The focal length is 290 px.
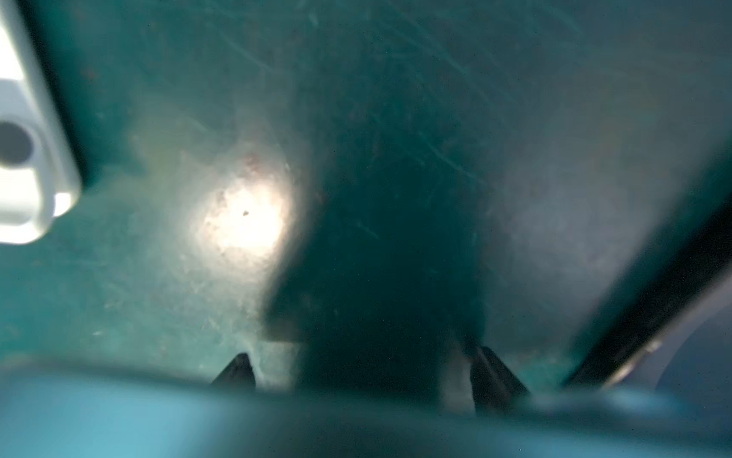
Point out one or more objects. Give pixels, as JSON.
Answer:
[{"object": "blurred blue band", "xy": [253, 432]}, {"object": "stand", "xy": [0, 122]}]

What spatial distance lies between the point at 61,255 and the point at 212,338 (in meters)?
0.06

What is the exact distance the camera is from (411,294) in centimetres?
9.0

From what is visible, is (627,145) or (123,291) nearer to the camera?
(627,145)

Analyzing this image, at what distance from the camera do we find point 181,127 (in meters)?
0.07

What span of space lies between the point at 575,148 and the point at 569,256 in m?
0.03

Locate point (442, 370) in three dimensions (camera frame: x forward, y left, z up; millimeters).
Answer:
(104, -26, -45)

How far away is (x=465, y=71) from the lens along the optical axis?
61 millimetres

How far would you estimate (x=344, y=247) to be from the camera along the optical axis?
84mm

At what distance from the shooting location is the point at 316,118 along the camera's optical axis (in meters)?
0.07

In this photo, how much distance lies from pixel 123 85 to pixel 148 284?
59mm

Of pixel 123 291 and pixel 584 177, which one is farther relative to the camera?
pixel 123 291

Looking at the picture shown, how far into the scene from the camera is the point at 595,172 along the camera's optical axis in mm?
70

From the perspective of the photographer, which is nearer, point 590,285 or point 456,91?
point 456,91

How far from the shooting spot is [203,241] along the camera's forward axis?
85mm

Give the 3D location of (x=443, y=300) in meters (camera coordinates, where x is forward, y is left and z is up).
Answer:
(0.090, -0.023, -0.020)

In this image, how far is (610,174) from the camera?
2.77 inches

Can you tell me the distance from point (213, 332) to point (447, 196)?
0.299ft
